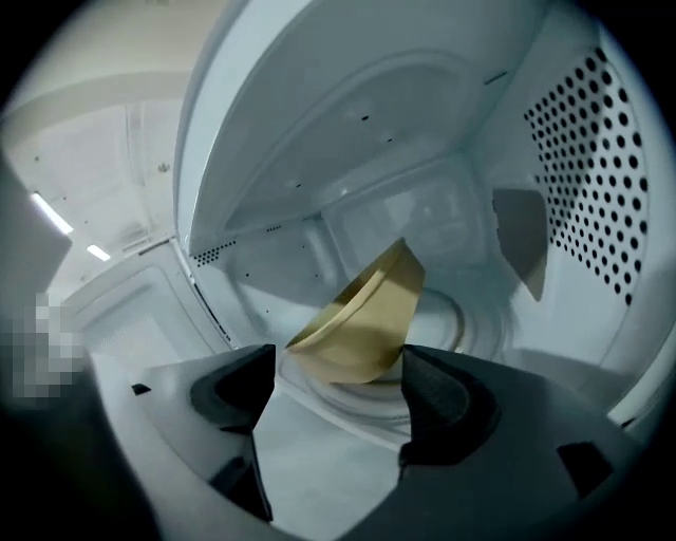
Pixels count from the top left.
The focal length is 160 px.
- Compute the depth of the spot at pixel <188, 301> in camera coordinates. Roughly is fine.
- 15 cm.
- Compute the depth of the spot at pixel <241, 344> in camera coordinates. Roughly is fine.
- 20 cm.
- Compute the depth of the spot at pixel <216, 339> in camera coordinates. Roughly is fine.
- 17 cm.
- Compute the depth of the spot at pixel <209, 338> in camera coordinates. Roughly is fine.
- 17 cm.
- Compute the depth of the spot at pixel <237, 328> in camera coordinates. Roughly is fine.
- 20 cm.
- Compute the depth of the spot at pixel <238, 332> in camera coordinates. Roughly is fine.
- 20 cm.
